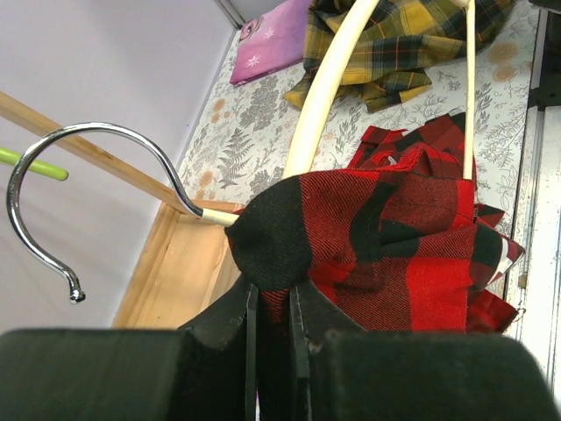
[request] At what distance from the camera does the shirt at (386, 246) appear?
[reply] 6.1 inches
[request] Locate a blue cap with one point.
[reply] This photo doesn't show any blue cap.
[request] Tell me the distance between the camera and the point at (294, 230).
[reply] 4.2 inches
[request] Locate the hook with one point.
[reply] (53, 175)
